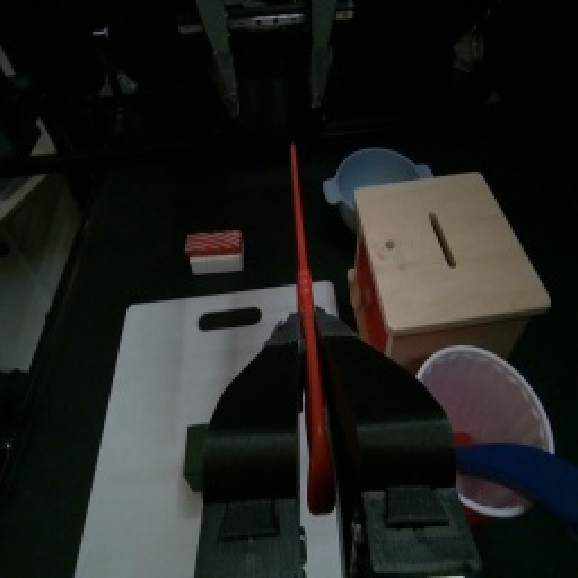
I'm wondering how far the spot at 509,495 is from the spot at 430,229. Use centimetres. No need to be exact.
18 cm
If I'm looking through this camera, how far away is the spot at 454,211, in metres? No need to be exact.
0.35 m
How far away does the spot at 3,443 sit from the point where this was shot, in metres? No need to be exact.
0.35 m
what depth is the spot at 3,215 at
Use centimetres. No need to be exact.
76 cm
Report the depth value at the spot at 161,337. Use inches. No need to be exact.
16 in
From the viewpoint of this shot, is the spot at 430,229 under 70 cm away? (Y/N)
Y
